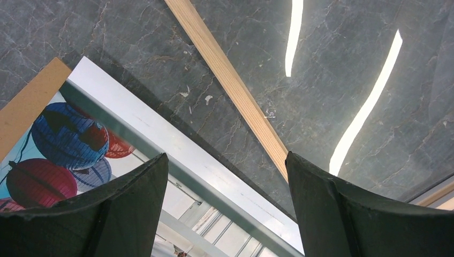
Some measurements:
Q: How far left/right must the TCP travel to sit in line with the thin brown backing board seen at (19, 113)? Give it in cm.
A: My estimate is 19.3 centimetres to the left.
Q: What's the approach distance from the fingertips to the thin brown backing board seen at (19, 113)? Give it in cm.
A: 6.6 centimetres along the approach axis.
